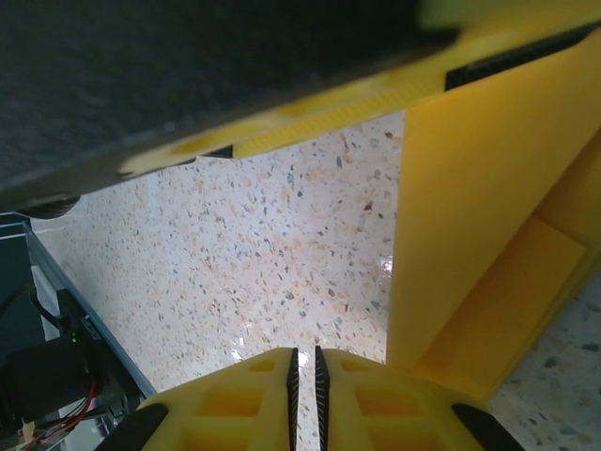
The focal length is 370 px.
How far does the camera sit from the spot at pixel (110, 381)?
1) 21.7 in
2) 12.4 in
2)
How far does the camera sit from the spot at pixel (459, 127)?
1) 1.9 in
2) 1.3 in
3) 4.3 in
4) 2.9 in
4)
How far does the camera sit from the spot at pixel (369, 290)?
1) 9.1 in
2) 19.9 in
3) 4.1 in
3)
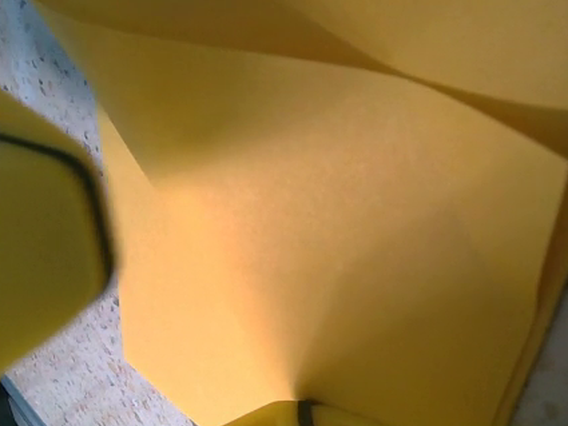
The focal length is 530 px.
How far does the camera sit from the spot at pixel (377, 407)?
1) 2.0 in
2) 3.0 in
3) 1.4 in
2)
How far does the camera sit from the spot at pixel (286, 154)?
1) 2.9 in
2) 1.4 in
3) 5.7 in
1)
How far does the camera sit from the spot at pixel (389, 255)?
1) 1.4 in
2) 0.8 in
3) 4.5 in
4) 2.6 in
4)
